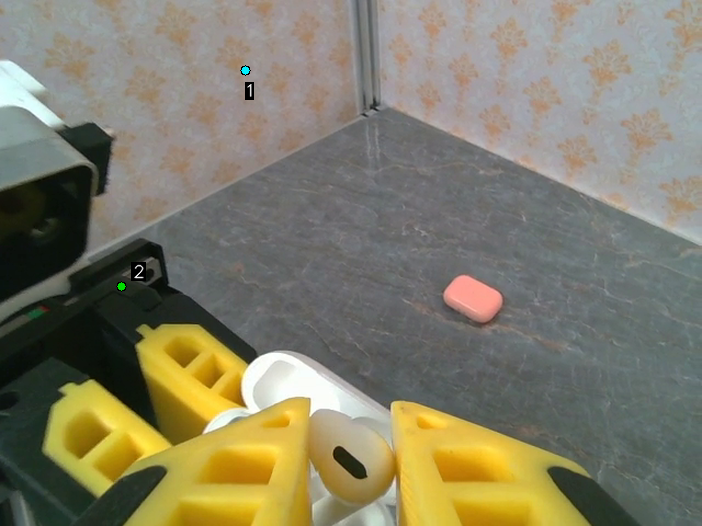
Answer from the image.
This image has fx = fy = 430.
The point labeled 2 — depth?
5.8 inches
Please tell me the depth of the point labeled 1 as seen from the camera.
27.4 inches
